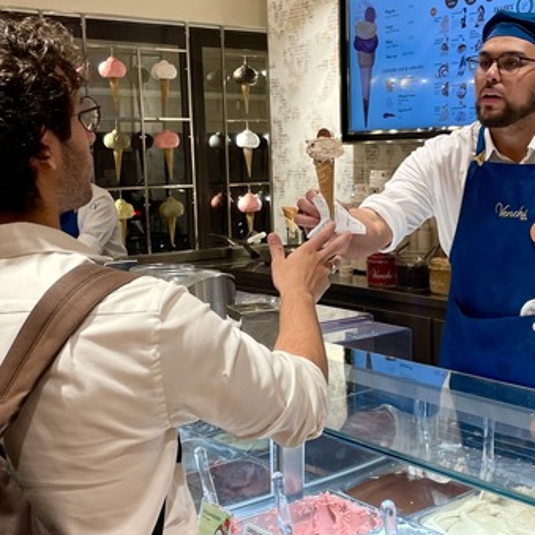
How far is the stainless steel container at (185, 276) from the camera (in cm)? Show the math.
Edge pixels: (132, 267), (228, 316)
Real span: about 29.4 cm
Span in the image = sqrt((228 - 132)^2 + (316 - 267)^2) = 108 px
Focal length: about 920 px
Distance = focal length * real span / span in the image = 920 * 29.4 / 108 = 250.4 cm
